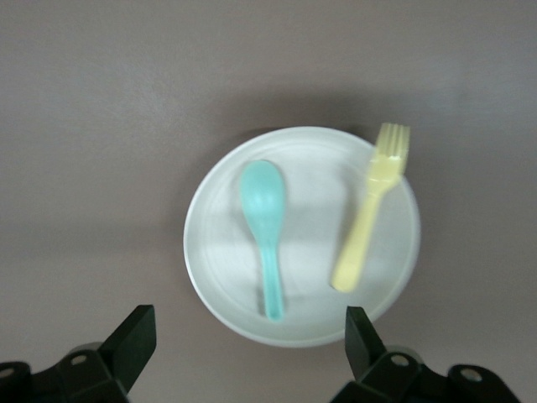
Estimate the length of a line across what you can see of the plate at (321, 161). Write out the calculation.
Actual size ≈ 18.2 cm
Edges: (218, 318), (365, 174)
Size in pixels = √((365 − 218)² + (318 − 174)²) = 206 px
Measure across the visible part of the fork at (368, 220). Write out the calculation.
Actual size ≈ 15.8 cm
Edges: (345, 291), (400, 125)
Size in pixels = √((400 − 345)² + (291 − 125)²) = 175 px
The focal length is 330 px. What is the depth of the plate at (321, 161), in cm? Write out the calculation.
Distance from the camera = focal length × actual size / size in pixels = 330 × 18.2 / 206 = 29.2 cm
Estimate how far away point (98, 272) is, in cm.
29.4
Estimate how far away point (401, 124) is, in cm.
27.6
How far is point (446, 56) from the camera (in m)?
0.262
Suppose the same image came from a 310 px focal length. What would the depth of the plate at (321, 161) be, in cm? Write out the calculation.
Distance from the camera = focal length × actual size / size in pixels = 310 × 18.2 / 206 = 27.4 cm
